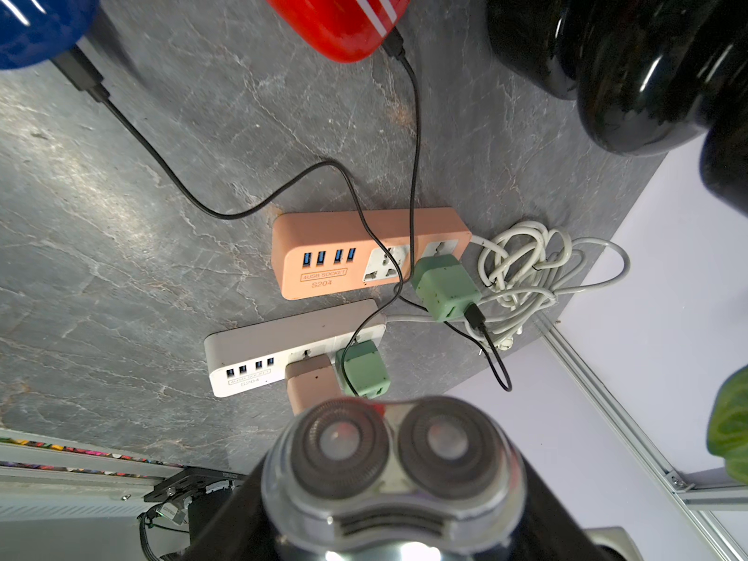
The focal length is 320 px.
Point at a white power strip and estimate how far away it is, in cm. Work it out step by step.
Position in the image: (249, 355)
Edges: (208, 367), (351, 335)
Span in pixels = √((351 − 208)² + (367 − 335)²) = 147 px
True span ≈ 11.9 cm
Distance = focal length × true span ÷ span in pixels = 320 × 11.9 ÷ 147 = 25.9 cm
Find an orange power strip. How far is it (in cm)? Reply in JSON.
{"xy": [327, 255], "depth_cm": 20.9}
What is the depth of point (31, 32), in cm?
9.1
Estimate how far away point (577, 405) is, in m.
0.770
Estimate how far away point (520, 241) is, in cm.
36.6
